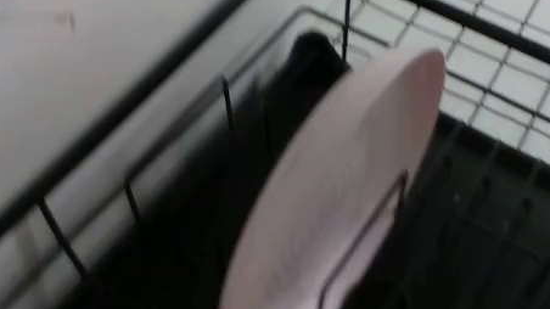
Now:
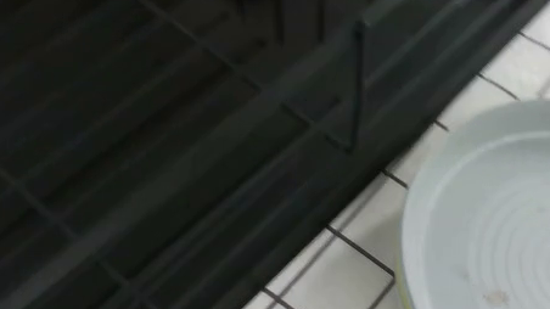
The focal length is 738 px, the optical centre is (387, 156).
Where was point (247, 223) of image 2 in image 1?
out of view
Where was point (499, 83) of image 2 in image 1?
out of view
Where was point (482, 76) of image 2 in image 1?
out of view
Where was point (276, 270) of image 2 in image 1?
out of view
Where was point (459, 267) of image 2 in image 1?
out of view
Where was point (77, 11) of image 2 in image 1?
out of view
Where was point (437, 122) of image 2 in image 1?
out of view
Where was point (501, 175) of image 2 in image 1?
out of view
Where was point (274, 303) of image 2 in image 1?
out of view
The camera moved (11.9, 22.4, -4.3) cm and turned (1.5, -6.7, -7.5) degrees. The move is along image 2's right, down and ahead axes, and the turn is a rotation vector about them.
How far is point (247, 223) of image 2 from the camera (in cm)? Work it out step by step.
Match in image 1: out of view, so can't triangulate
Depth ≈ 38.9 cm
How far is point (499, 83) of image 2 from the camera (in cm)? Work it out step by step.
Match in image 1: out of view, so can't triangulate
Depth ≈ 47.7 cm
